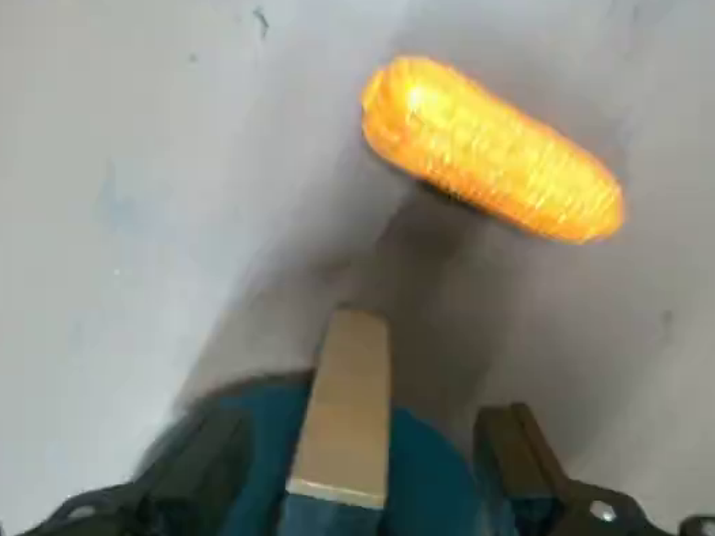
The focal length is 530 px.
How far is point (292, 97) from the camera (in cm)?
24.8
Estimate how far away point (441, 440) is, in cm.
29.1
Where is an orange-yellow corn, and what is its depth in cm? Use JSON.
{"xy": [431, 121], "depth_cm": 21.0}
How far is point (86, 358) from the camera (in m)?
0.31
